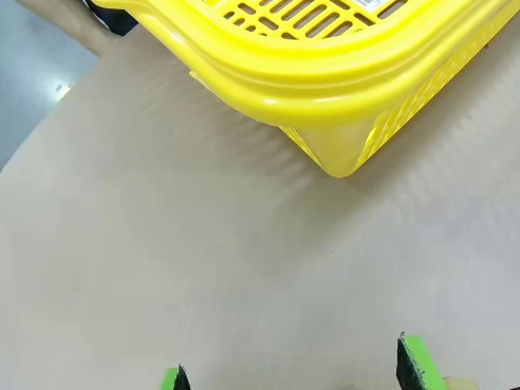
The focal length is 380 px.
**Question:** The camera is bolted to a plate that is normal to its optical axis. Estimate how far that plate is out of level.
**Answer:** 18 deg

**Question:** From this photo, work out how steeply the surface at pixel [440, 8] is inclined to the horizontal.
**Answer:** 7 deg

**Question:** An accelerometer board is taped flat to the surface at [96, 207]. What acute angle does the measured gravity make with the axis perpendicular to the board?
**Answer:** 0 deg

